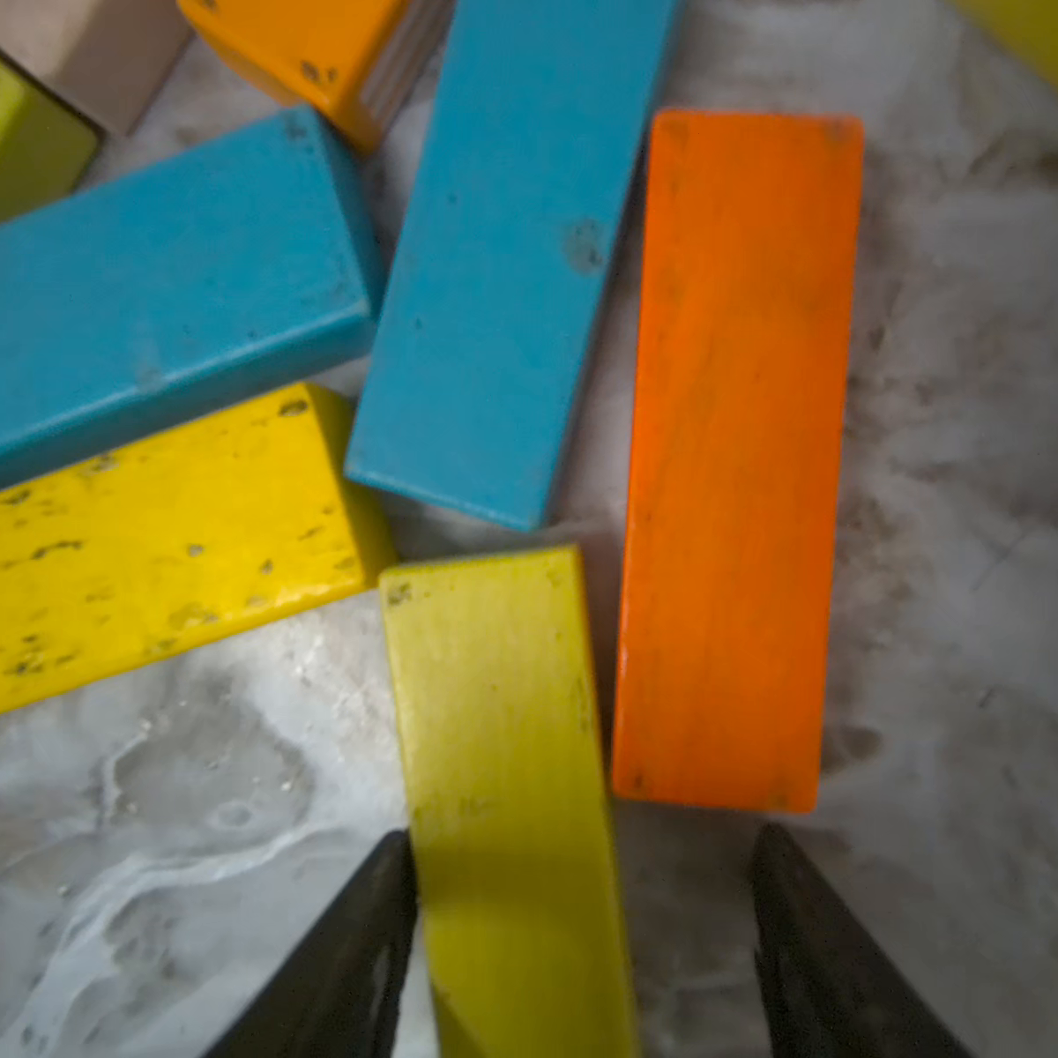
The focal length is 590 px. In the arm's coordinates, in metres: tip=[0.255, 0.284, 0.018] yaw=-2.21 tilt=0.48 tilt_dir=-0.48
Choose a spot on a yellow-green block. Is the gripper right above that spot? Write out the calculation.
Yellow-green block: at (513, 778)
Spot straight below the gripper: (590, 863)
Error right in the image: about -0.011 m
Error up in the image: about 0.016 m
Image right, in the arm's axes = (cos(yaw), sin(yaw)) = (cos(-2.21), sin(-2.21)) = (-0.597, -0.803)
Image up, in the arm's axes = (-sin(yaw), cos(yaw)) = (0.803, -0.597)
Move = error right * image right + error up * image up = -0.011 * (-0.597, -0.803) + 0.016 * (0.803, -0.597) = (0.019, -0.001) m
New position = tip + move = (0.255, 0.284) + (0.019, -0.001) = (0.274, 0.283) m
Length of the move = sqrt(0.019^2 + (-0.001)^2) = 0.019 m
Lined up (within 0.02 m)? 0.019 < 0.02, so yes
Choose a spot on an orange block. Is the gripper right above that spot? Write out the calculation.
Orange block: at (736, 458)
Spot straight below the gripper: (590, 863)
Error right in the image: about 0.021 m
Error up in the image: about 0.059 m
Image right, in the arm's axes = (cos(yaw), sin(yaw)) = (cos(-2.21), sin(-2.21)) = (-0.597, -0.803)
Image up, in the arm's axes = (-sin(yaw), cos(yaw)) = (0.803, -0.597)
Move = error right * image right + error up * image up = 0.021 * (-0.597, -0.803) + 0.059 * (0.803, -0.597) = (0.035, -0.052) m
New position = tip + move = (0.255, 0.284) + (0.035, -0.052) = (0.290, 0.232) m
Length of the move = sqrt(0.035^2 + (-0.052)^2) = 0.063 m
Lined up (within 0.02 m)? 0.063 >= 0.02, so no
